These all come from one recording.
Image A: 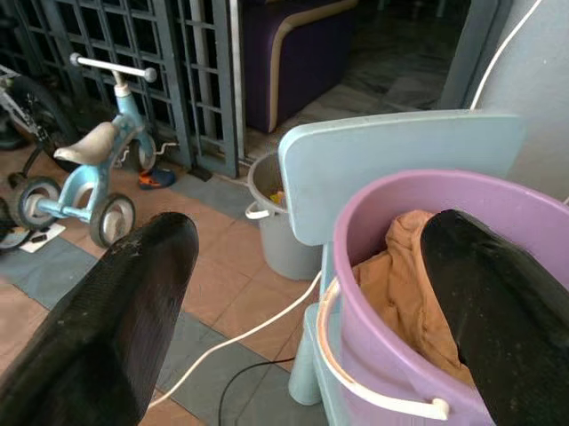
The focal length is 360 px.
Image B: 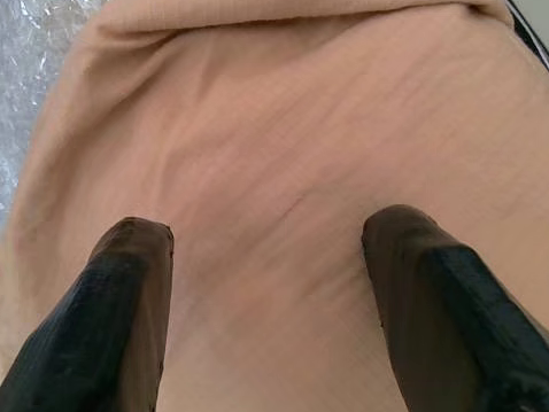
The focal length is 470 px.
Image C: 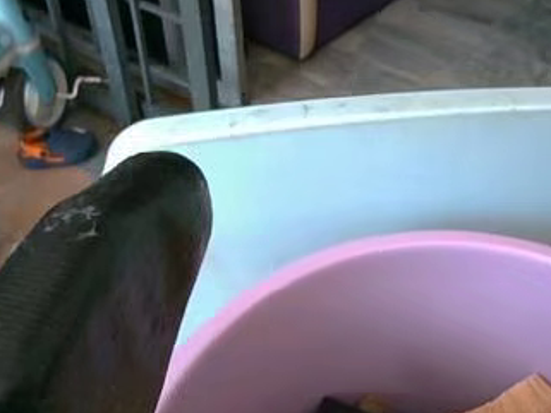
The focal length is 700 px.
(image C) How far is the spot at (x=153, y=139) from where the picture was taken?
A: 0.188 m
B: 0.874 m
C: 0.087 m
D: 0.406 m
D
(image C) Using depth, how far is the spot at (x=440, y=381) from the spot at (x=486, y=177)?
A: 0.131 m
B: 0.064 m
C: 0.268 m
A
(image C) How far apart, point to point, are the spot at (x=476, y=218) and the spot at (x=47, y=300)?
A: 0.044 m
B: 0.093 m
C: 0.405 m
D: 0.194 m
C
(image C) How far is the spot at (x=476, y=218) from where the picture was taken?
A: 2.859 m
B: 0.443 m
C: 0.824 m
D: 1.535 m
B
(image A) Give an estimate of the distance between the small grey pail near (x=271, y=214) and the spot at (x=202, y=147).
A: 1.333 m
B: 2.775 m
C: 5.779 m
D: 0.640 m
D
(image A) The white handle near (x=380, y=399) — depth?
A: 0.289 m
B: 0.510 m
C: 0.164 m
A
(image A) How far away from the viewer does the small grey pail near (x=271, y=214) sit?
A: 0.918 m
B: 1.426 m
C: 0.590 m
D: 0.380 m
A
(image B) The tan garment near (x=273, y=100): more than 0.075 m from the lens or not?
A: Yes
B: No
A
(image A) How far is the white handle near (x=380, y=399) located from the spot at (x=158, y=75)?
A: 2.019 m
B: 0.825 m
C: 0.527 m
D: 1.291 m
D
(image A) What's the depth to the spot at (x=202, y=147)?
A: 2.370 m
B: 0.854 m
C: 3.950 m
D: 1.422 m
D
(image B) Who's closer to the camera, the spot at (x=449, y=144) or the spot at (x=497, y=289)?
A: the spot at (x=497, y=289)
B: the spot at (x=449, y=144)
A
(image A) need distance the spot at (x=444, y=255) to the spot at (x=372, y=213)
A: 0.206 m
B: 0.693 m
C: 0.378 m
C
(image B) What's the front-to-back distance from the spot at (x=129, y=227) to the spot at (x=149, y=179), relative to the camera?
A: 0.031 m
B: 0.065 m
A
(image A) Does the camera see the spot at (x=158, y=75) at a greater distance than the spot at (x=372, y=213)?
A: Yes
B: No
A
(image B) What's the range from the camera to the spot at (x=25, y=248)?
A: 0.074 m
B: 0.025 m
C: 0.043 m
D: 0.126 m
D
